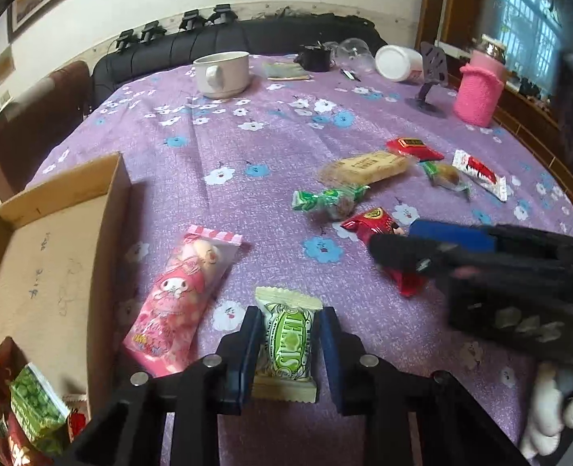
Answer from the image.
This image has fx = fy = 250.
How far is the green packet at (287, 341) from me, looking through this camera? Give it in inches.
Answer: It's about 4.0 in away.
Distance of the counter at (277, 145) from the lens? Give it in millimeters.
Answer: Maybe 227 mm.
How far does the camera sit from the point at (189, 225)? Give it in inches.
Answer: The camera is 6.5 in from the point at (189, 225).
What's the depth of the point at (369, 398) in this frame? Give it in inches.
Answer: The camera is 2.3 in from the point at (369, 398).
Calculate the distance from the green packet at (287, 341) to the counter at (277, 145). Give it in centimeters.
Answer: Roughly 18.1 cm.
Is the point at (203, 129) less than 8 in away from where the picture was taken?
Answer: no
